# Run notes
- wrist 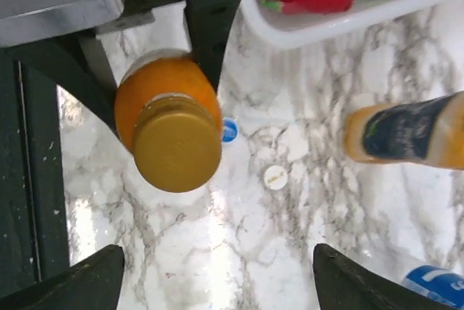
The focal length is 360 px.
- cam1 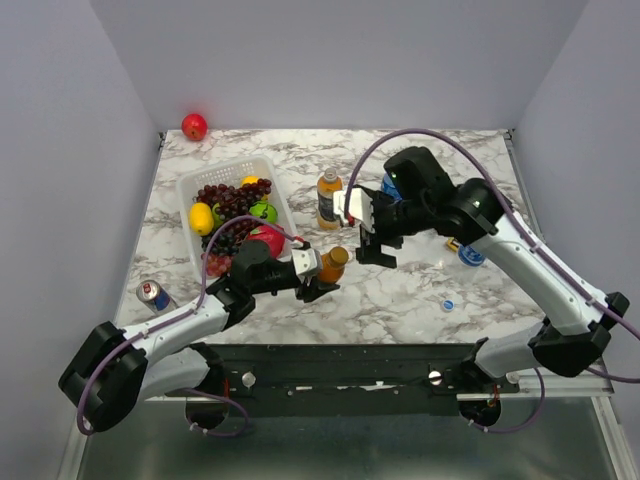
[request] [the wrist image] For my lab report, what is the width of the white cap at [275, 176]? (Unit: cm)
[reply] 3
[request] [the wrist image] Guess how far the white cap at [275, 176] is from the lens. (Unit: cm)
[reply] 41
